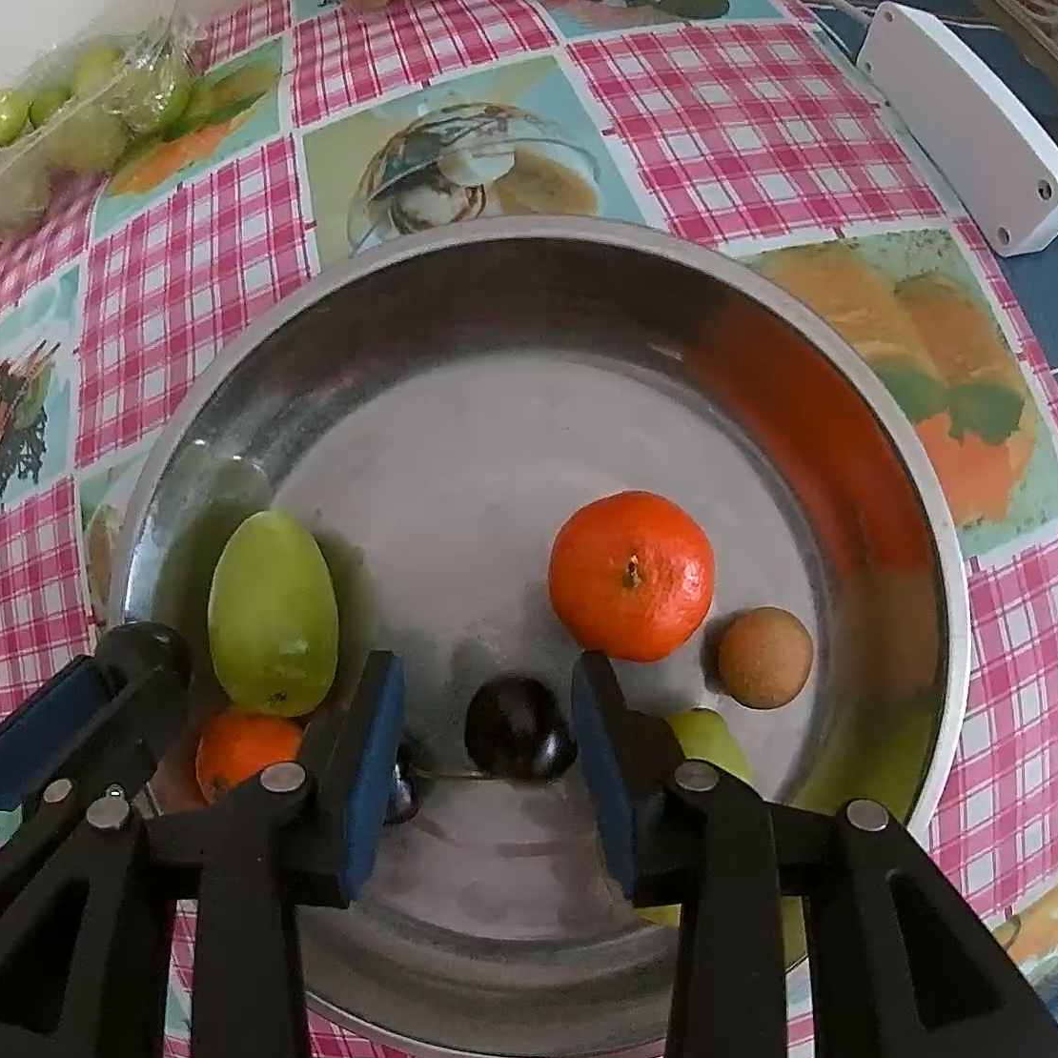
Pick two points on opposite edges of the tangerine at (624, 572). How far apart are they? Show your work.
Actual span: about 3.8 cm
Edges: (552, 549), (711, 600)
Apparent span = sqrt((711 - 552)^2 + (600 - 549)^2) = 167 px
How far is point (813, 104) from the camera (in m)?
0.165
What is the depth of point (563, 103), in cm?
18.3
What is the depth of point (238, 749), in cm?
13.5
